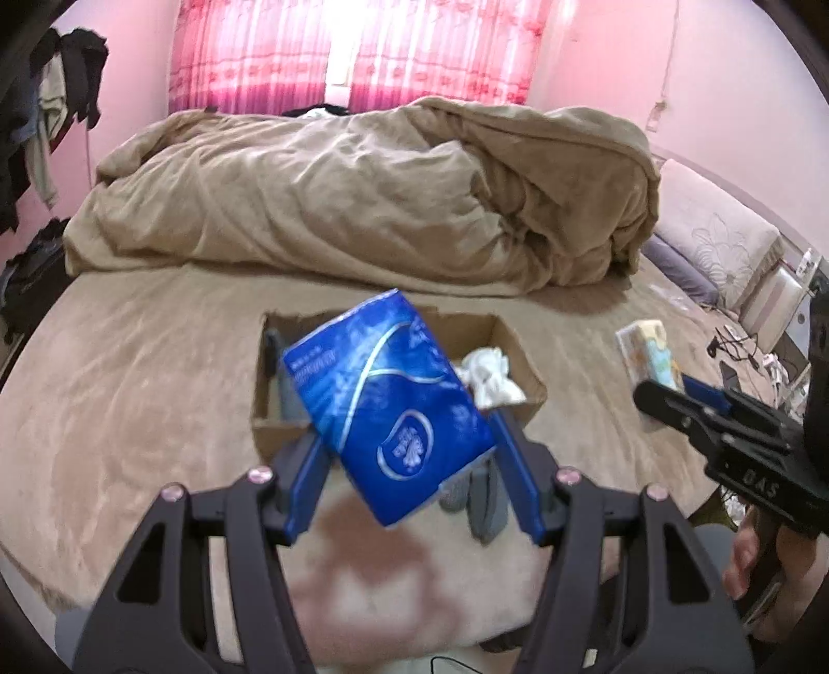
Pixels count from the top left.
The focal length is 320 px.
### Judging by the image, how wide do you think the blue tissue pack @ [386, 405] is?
5.1 cm

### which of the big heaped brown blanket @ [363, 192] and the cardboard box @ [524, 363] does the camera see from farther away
The big heaped brown blanket

